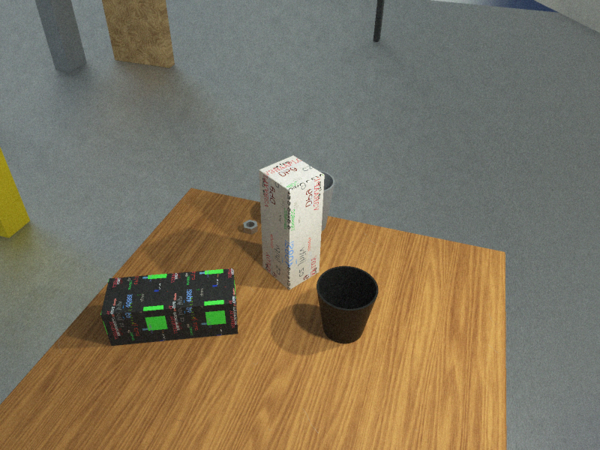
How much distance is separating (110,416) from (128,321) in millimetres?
128

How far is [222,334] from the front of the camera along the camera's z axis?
756mm

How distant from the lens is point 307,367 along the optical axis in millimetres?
716

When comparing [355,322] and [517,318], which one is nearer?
[355,322]

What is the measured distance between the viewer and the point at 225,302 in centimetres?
71.6

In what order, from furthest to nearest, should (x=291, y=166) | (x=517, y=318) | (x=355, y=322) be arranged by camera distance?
1. (x=517, y=318)
2. (x=291, y=166)
3. (x=355, y=322)

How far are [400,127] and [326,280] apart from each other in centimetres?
204.0

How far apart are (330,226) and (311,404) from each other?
0.389 m

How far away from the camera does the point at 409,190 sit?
7.133 ft

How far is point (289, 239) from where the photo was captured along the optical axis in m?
0.766

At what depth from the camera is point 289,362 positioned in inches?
28.41

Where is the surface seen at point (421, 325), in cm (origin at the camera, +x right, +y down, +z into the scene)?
(19.0, 15.8, 77.9)

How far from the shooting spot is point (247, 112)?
2.753 m

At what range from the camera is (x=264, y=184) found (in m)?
0.756

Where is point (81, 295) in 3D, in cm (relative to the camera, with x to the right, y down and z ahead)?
(-72.9, 23.6, 165.8)

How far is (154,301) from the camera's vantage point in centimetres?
71.6

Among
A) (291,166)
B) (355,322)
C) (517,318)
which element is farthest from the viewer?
(517,318)

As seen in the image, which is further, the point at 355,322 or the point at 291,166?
the point at 291,166

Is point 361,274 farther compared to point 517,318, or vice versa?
point 517,318

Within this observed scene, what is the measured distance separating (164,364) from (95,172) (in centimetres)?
175.7

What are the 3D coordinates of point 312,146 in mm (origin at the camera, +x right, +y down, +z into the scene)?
(61, -388, 2464)

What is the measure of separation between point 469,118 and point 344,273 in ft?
7.390

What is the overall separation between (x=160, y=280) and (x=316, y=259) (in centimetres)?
25.6
